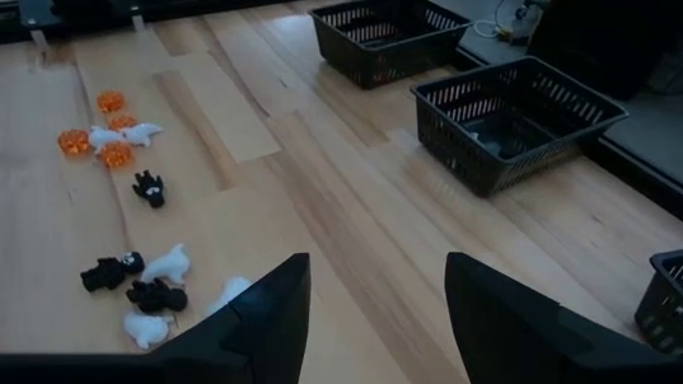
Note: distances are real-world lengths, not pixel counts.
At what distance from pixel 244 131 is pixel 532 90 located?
0.932 ft

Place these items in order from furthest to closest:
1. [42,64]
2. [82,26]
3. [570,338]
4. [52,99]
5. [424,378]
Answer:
1. [82,26]
2. [42,64]
3. [52,99]
4. [424,378]
5. [570,338]

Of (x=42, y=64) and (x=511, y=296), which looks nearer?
(x=511, y=296)

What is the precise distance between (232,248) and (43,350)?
0.12 meters

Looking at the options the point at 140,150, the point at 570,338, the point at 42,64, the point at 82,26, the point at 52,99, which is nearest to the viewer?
the point at 570,338

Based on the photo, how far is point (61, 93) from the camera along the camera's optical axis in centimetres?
40.1

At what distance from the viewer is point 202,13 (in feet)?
1.82

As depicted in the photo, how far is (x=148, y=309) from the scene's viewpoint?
243 mm

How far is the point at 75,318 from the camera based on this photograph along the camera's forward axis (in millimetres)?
239

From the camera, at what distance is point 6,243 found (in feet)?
0.89

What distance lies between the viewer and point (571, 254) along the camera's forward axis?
30.3cm

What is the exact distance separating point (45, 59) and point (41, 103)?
90 millimetres

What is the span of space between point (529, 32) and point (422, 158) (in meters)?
2.53

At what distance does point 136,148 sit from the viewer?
35.0 centimetres

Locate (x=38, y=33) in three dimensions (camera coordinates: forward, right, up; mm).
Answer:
(450, -332, 174)

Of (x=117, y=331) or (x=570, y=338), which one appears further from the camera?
(x=117, y=331)

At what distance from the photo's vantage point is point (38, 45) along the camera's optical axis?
456 mm

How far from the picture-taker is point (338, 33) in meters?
0.42

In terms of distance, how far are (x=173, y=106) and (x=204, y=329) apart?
376 millimetres

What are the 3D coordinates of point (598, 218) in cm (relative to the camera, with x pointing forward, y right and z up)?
(33.2, 20.7, -2.1)

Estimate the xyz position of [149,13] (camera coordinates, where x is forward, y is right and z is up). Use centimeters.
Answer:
(51.8, -24.1, 22.4)

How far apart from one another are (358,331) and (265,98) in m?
0.26

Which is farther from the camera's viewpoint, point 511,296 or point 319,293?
point 319,293
